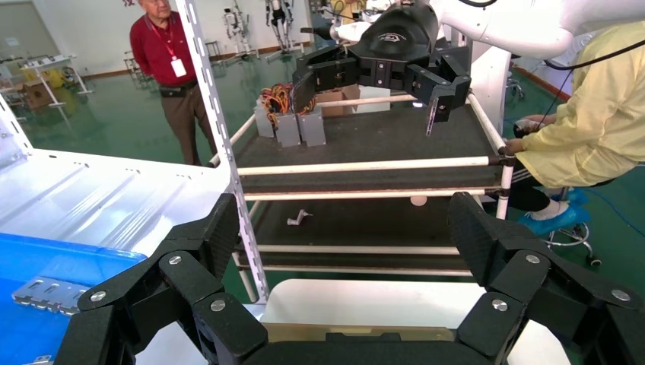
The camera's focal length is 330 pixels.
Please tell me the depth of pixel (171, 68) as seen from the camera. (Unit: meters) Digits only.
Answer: 2.43
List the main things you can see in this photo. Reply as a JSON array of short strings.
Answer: ["black gripper fingers", "shelved rack with dark shelves and pale rails", "second robot arm with a black gripper", "man in a red shirt", "person in a yellow garment", "grey blocks with coloured wires", "blue bin", "perforated metal post", "green floor"]
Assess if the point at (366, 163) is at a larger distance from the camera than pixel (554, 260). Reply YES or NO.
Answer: YES
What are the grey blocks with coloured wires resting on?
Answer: The rack's dark top shelf
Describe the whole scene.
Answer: A black gripper reaches toward a rack with dark shelves and pale rails in a room with a green floor, while another robot arm hangs over the top shelf. A man in a red shirt stands behind on the left, and a person in yellow sits on the right. A blue bin lies on the left, and humanoid-looking robots stand near the back wall.
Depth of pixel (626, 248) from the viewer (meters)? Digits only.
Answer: 1.91
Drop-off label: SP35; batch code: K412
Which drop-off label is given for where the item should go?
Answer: SP35
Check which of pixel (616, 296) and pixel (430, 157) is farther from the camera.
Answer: pixel (430, 157)
